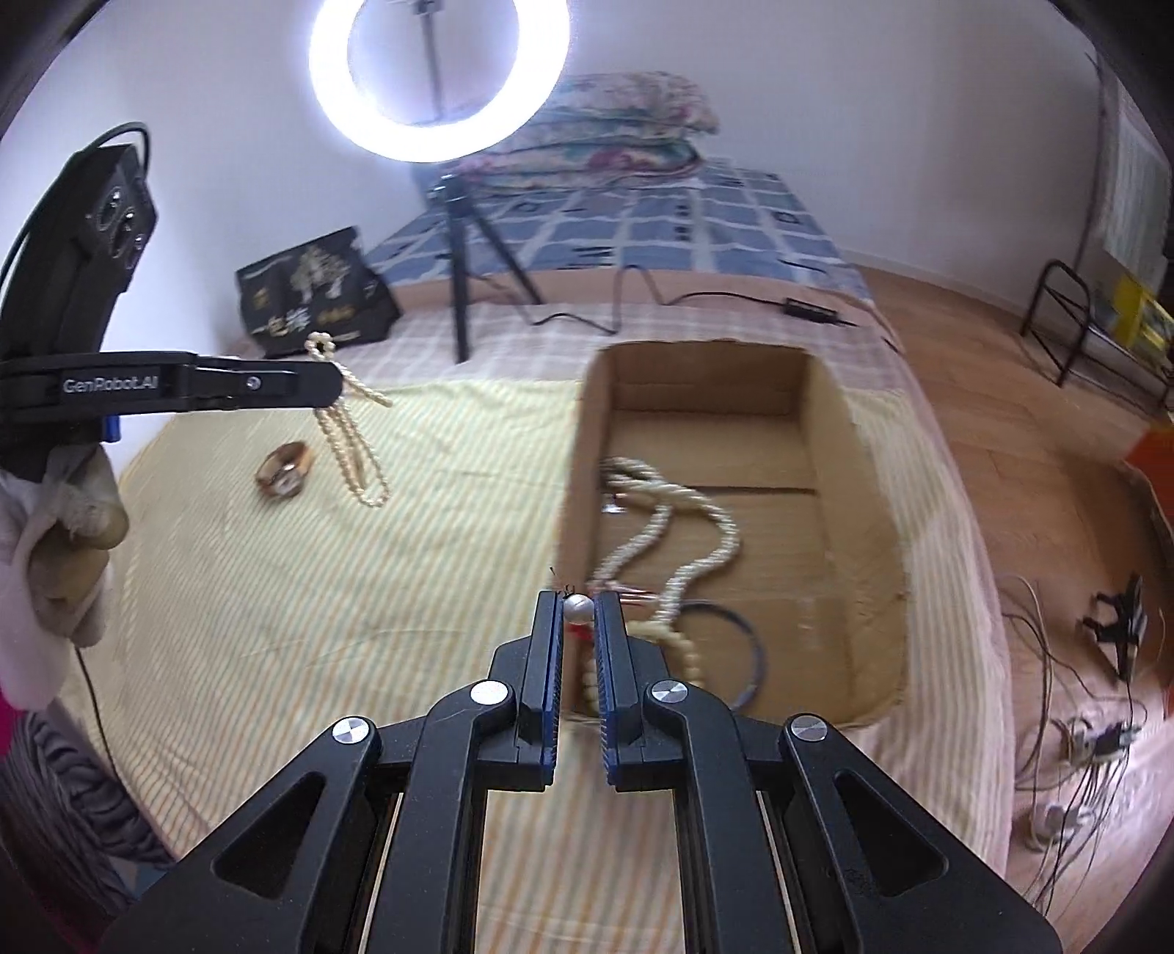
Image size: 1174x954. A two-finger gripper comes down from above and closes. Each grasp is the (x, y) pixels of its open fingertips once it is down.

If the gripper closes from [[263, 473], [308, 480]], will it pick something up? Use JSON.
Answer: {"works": true}

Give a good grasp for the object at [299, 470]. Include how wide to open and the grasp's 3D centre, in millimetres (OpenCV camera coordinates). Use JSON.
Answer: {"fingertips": [[256, 500], [321, 443]], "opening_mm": 85, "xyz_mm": [-270, -15, 360]}

